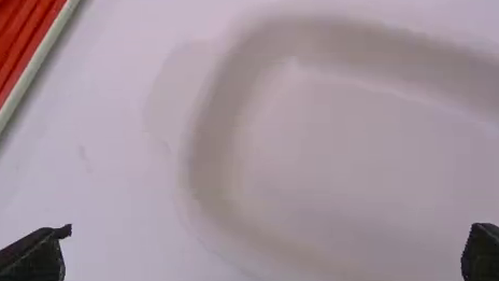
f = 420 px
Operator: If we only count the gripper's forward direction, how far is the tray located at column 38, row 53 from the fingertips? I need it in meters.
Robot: 0.187 m
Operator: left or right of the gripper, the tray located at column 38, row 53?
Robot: left
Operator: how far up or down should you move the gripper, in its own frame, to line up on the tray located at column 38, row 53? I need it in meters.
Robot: 0.022 m down
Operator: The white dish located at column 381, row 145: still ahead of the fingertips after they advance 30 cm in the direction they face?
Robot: nope
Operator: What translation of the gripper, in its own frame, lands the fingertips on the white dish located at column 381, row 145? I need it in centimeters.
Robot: 6.5 cm to the right; 5.8 cm down; 13.3 cm forward
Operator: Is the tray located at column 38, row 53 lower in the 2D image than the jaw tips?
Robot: nope
